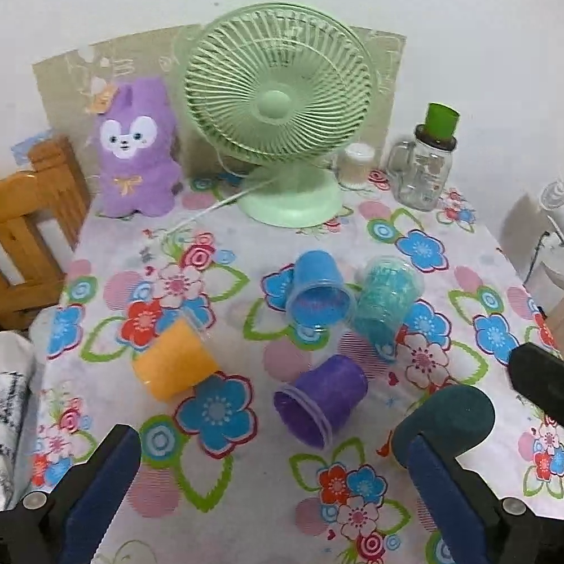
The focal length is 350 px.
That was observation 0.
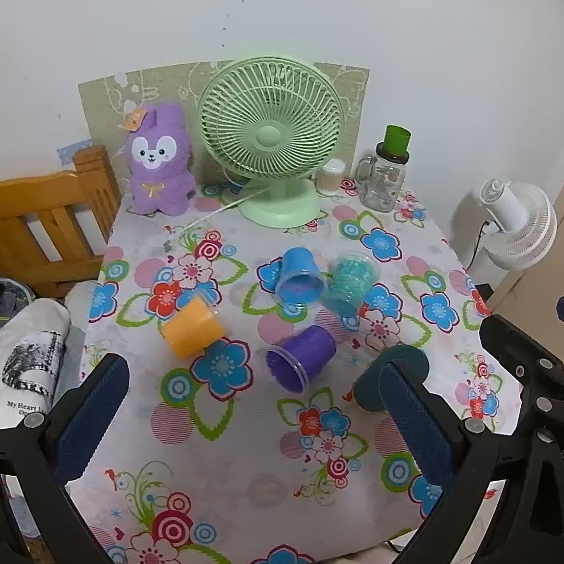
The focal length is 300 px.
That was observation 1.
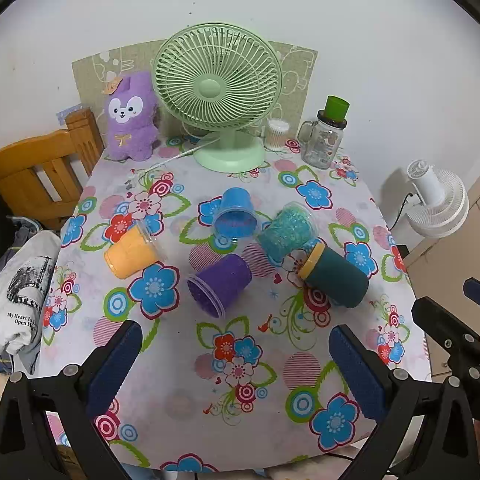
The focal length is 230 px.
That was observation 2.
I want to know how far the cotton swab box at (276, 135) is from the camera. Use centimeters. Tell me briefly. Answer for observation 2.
That's 50.0 cm.
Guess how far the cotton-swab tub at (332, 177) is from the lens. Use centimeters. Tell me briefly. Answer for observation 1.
Around 61.8 cm.
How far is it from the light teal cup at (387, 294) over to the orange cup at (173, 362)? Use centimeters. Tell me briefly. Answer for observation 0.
I'd say 23.4 cm.
